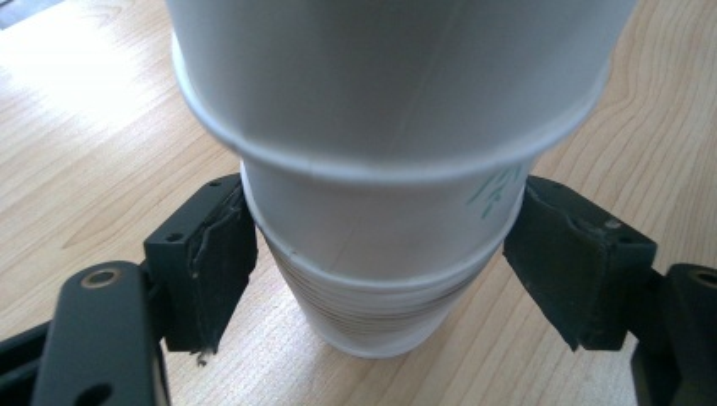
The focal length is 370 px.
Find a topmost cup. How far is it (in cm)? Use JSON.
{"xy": [379, 87], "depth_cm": 3.7}
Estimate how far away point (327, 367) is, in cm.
15.8
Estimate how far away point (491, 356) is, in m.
0.16
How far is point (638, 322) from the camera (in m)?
0.07
